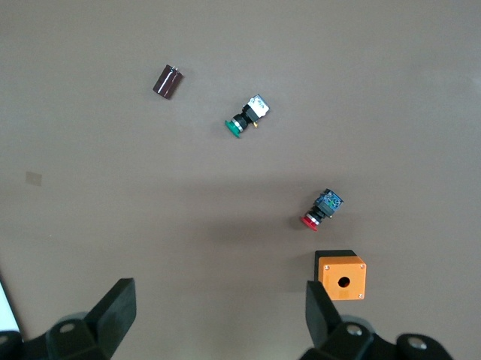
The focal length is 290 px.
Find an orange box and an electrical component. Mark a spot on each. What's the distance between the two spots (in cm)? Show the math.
Orange box: at (340, 269), depth ≈ 52.0 cm
Electrical component: at (256, 108), depth ≈ 50.3 cm
Gap across the image ≈ 32.2 cm
Depth gap = 52.0 - 50.3 = 1.7 cm
Distance = sqrt(gap across the image^2 + depth gap^2) = sqrt(32.2^2 + 1.7^2) = 32.2 cm
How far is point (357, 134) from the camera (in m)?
0.54
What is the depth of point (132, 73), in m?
0.52
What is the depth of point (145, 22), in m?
0.50
